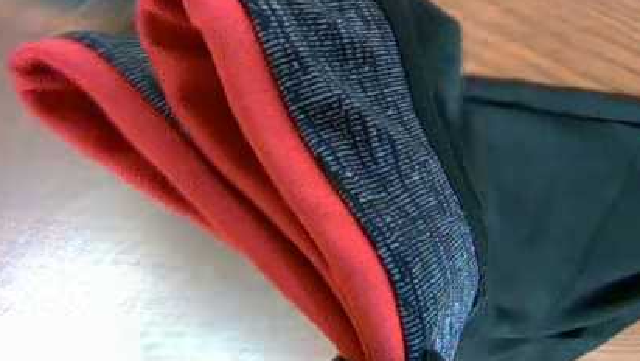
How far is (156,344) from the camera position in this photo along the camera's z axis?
0.800ft

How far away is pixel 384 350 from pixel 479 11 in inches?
9.38

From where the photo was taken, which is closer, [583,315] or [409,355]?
[409,355]

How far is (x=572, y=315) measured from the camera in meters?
0.313

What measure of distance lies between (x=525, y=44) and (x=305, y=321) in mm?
202

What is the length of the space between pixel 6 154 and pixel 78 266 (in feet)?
0.172

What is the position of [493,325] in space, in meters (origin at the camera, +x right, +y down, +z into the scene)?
(0.105, 0.088, 0.292)

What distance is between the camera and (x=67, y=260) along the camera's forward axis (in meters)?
0.228

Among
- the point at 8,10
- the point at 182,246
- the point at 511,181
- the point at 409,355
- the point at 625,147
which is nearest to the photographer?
the point at 409,355

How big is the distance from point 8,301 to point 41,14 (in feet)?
0.379

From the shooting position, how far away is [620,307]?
32.3 cm

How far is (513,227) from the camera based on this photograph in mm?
295

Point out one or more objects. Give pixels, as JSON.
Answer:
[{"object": "waistband", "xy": [344, 137]}]

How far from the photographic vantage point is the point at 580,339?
323 millimetres

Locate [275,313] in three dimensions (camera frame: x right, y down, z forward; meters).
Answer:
(-0.022, 0.068, 0.260)

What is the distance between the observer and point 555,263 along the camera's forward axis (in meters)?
0.305

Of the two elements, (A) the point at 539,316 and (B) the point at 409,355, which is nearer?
(B) the point at 409,355

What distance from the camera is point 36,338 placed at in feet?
0.750
